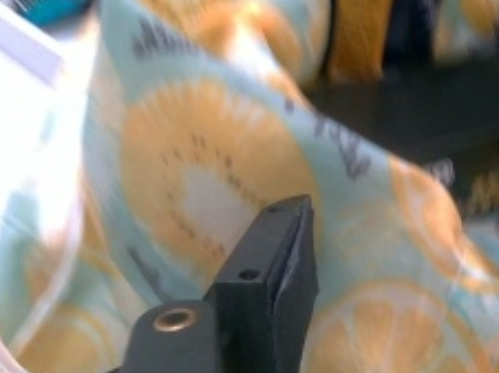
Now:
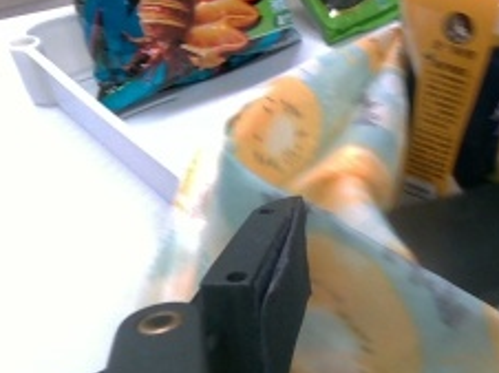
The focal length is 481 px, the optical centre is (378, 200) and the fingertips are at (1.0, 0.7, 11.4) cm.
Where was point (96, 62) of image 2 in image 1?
out of view
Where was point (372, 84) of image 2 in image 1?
out of view
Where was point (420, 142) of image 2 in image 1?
[346, 29]
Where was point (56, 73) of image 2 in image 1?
out of view
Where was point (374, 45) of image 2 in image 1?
out of view
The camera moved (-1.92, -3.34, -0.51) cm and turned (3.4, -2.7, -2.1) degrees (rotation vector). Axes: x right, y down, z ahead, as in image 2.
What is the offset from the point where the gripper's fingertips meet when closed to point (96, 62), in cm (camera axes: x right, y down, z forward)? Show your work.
Match in image 1: out of view, so can't triangulate
Estimated depth ≈ 27.8 cm
Right of the camera ≈ -16.5 cm
Down from the camera ≈ -8.1 cm
From the fingertips = (right, down, depth) − fingertips = (-16.5, -8.1, 27.8) − (1.0, 0.7, 11.4) = (-17.5, -8.8, 16.4) cm
If I closed now, would that point be between the fingertips? no
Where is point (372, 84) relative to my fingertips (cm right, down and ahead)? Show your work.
Match in image 1: out of view, so can't triangulate
Estimated depth ≈ 18.1 cm
Right of the camera = (x − centre x) × depth / focal length = (372 − 378) × 18.1 / 481 = -0.2 cm
Down from the camera = (y − centre y) × depth / focal length = (84 − 200) × 18.1 / 481 = -4.4 cm
From the fingertips = (right, down, depth) − fingertips = (-0.2, -4.4, 18.1) − (1.0, 0.7, 11.4) = (-1.2, -5.1, 6.7) cm
If I closed now, would that point be between the fingertips? no
